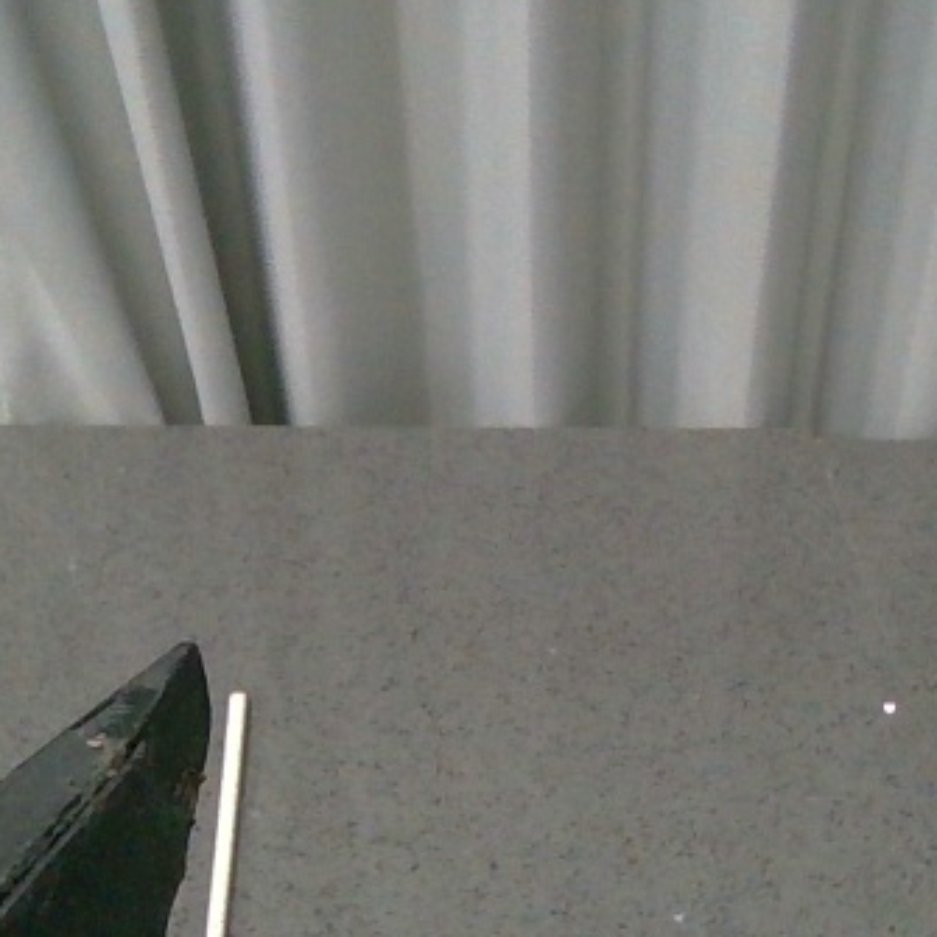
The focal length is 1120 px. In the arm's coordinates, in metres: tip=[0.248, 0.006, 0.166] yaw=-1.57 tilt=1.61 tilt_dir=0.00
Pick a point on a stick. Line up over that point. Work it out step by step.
Stick: pixel (219, 882)
Going straight down, the gripper lands: below the image
Offset right in the image ~ -0.140 m
Offset up in the image ~ 0.208 m
Image right, in the arm's axes = (cos(yaw), sin(yaw)) = (cos(-1.57), sin(-1.57)) = (0.001, -1.000)
Image up, in the arm's axes = (-sin(yaw), cos(yaw)) = (1.000, 0.001)
Move = offset right * image right + offset up * image up = -0.140 * (0.001, -1.000) + 0.208 * (1.000, 0.001) = (0.208, 0.140) m
New position = tip + move = (0.248, 0.006) + (0.208, 0.140) = (0.456, 0.146) m
Length of the move = sqrt(0.208**2 + 0.140**2) = 0.251 m
Lined up before the move (within 0.02 m)? 0.251 >= 0.02, so no
